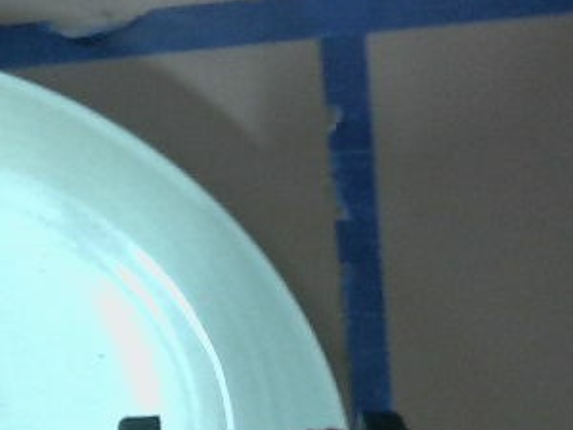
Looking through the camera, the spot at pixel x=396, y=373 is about 21.3 cm away.
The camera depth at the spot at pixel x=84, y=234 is 19.9 cm.
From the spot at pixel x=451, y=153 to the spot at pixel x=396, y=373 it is 5.4 cm.
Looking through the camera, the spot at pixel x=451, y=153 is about 19.7 cm away.
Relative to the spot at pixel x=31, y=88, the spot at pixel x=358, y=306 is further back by 3.7 cm.
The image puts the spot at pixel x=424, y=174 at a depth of 19.9 cm.
